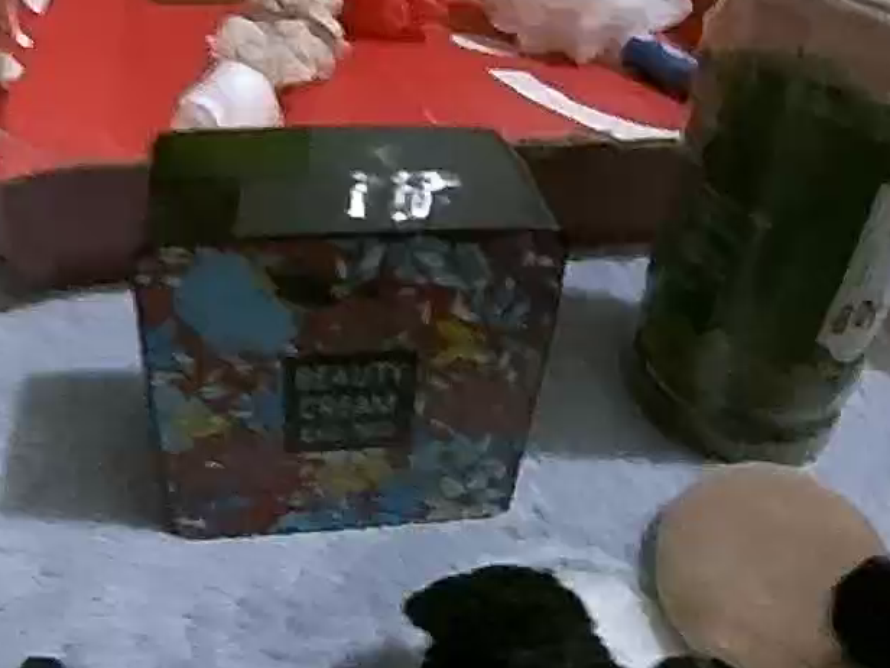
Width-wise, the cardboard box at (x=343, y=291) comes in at 66 millimetres.
